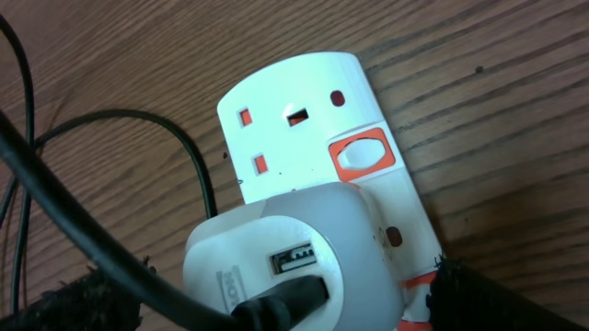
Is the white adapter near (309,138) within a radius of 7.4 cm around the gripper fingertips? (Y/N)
Y.
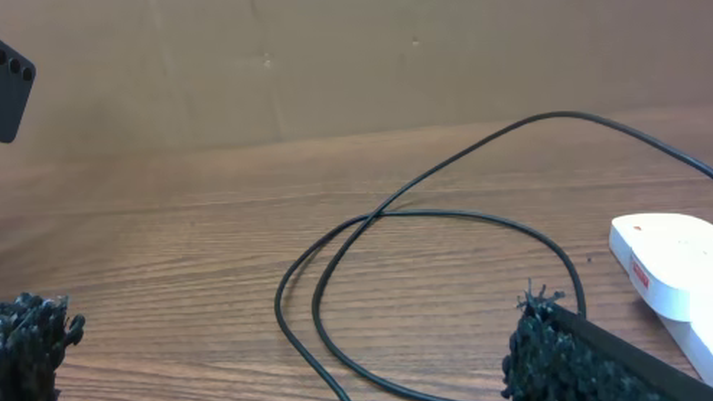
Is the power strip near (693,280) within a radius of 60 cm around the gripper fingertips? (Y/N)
Y.
